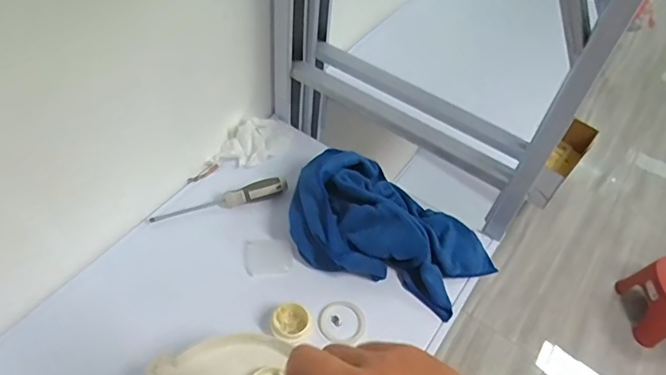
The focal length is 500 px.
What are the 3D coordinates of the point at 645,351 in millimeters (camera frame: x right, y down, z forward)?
(1039, 545, 1676)

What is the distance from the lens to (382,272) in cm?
64.0

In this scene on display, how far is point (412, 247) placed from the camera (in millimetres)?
626

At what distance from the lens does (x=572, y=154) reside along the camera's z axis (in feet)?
6.588

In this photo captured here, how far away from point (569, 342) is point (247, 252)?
1539mm

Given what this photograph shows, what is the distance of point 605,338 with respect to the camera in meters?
1.716

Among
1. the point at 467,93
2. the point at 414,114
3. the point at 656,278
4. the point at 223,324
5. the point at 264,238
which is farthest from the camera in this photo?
the point at 656,278

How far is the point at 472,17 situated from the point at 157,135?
487 mm

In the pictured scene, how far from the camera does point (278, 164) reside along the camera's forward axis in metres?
0.751

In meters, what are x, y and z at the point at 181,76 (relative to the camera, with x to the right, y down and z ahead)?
(-0.209, -0.153, 0.696)

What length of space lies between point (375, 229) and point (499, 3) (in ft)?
1.174

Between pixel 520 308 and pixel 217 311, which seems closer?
pixel 217 311

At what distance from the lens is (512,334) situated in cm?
175.2

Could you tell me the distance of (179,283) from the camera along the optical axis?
617 millimetres

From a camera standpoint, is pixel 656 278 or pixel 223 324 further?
pixel 656 278

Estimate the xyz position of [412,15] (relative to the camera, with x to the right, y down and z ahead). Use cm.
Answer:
(13.4, -28.8, 84.6)

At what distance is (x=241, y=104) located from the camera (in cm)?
75.9

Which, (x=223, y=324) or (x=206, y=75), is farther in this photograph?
(x=206, y=75)

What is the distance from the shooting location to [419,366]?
0.997 feet

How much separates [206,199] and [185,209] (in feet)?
0.101

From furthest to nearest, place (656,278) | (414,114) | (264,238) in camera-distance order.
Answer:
(656,278) → (414,114) → (264,238)

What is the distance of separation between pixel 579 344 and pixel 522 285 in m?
0.266

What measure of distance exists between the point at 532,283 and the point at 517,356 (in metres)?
0.387
